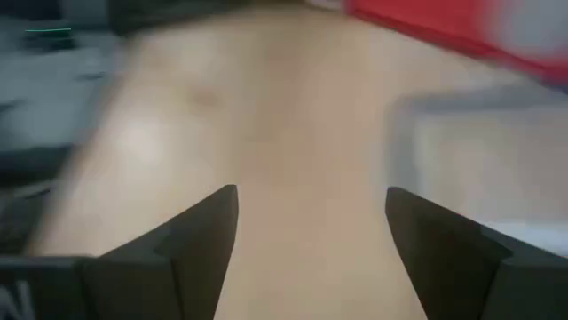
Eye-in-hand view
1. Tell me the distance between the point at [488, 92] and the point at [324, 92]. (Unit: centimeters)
16.8 cm
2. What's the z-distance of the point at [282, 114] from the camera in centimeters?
35.6 cm
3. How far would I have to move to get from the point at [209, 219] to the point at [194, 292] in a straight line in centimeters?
1.9 cm
